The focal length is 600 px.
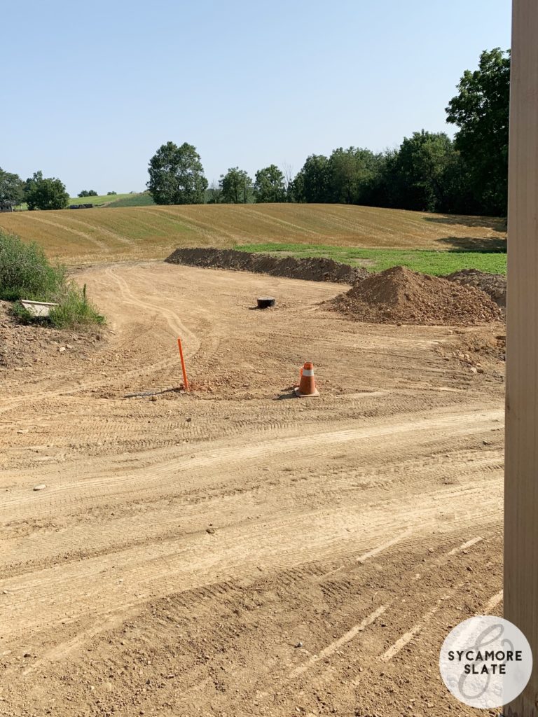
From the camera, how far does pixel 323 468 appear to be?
677cm

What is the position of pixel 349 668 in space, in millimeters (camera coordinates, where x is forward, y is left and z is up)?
(3674, -490, -1895)

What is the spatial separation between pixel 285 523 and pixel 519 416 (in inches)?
147

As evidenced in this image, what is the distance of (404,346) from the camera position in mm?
12828

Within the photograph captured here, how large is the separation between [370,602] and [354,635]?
1.25ft

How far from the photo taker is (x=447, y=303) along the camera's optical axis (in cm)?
1591

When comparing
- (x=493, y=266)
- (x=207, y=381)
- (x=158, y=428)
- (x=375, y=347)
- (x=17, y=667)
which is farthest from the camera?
(x=493, y=266)

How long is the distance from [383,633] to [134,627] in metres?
1.67

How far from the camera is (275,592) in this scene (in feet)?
14.6

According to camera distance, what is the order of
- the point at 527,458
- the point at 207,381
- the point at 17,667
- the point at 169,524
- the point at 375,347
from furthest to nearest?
the point at 375,347, the point at 207,381, the point at 169,524, the point at 17,667, the point at 527,458

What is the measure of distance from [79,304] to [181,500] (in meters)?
9.37

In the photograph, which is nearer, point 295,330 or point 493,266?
point 295,330

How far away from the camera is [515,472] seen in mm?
2119

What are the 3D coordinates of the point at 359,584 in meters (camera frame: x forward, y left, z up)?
(4.53, -0.68, -1.70)

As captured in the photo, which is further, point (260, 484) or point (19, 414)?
point (19, 414)

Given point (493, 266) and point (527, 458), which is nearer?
point (527, 458)

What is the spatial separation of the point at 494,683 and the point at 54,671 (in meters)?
2.66

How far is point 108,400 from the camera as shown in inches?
383

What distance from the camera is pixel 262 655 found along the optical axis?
381 cm

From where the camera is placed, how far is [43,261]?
15.1 m

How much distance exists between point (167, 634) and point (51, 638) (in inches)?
30.4

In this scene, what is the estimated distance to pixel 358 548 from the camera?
199 inches

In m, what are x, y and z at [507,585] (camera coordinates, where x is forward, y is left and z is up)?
(2.20, -0.87, -0.83)
